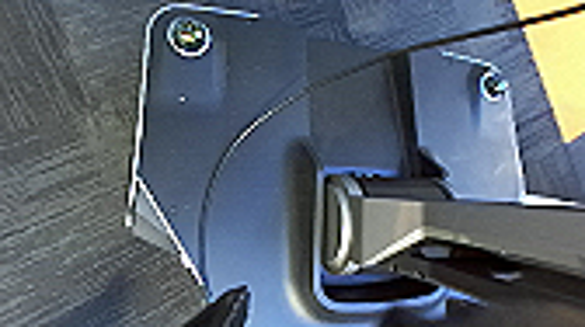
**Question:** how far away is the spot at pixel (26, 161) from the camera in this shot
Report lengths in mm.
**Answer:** 600 mm, roughly.

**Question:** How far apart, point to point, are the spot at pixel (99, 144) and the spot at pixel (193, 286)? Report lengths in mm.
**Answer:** Looks like 362 mm.

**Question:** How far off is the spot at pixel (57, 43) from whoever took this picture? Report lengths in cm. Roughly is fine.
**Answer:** That's 63 cm.

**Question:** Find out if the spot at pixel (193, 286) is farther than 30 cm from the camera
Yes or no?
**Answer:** Yes

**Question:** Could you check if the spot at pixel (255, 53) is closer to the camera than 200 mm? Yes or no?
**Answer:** No

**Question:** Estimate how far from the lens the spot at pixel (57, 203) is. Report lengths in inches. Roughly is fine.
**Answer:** Maybe 24 in.

